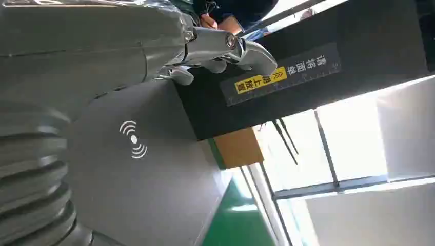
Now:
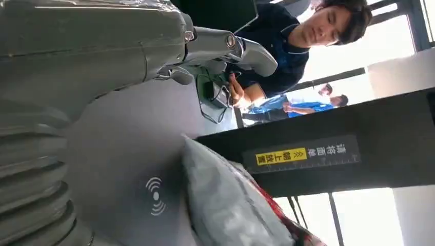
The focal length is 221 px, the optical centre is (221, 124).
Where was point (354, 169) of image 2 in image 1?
[335, 80]
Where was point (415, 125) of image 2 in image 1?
[398, 19]
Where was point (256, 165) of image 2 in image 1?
[236, 94]
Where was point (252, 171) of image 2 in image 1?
[232, 102]
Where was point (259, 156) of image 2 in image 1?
[238, 84]
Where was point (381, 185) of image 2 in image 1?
[363, 91]
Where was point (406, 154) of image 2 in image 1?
[387, 54]
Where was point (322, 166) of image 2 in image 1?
[303, 83]
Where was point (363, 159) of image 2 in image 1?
[345, 67]
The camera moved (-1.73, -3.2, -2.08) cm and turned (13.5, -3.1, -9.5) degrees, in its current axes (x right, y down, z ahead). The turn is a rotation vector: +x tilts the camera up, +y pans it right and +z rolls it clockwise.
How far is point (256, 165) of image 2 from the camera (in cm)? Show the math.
Match in image 1: (236, 94)
Lens distortion: small
With the camera's turn undone = (236, 94) rotated by (-13.5, 3.1, 9.5) degrees = (248, 150)
Disparity in y = 150 - 165 = -15 px
Pixels from centre = 150 - 124 = 26 px
Depth = (focal length × move down - pixels from centre × move ahead) / disparity = (221 × (-3.2) - 26 × (-2.08)) / (-15) = (-707.2 - (-54.08)) / (-15) = -653.12 / (-15) = 43.5 cm
